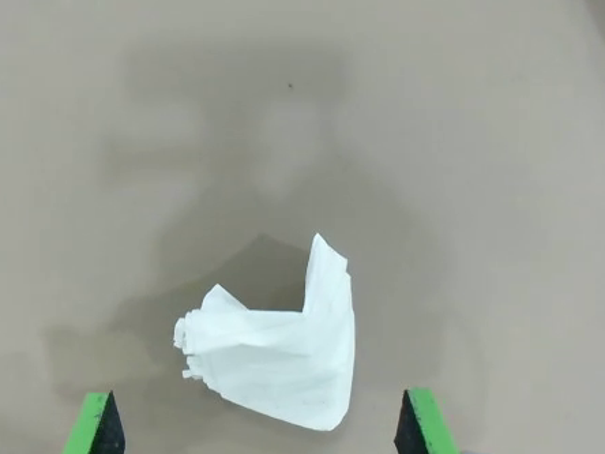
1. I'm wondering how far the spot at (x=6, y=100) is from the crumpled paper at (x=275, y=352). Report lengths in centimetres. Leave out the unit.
13.4
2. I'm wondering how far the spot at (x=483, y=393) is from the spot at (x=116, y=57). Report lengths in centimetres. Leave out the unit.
20.1
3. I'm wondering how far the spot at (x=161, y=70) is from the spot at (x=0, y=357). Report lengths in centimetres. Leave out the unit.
12.9
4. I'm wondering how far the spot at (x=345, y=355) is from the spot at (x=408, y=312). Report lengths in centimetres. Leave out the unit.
4.1
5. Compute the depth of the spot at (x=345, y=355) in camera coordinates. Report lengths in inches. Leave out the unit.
6.3
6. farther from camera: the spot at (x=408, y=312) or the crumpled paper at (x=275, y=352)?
spot at (x=408, y=312)
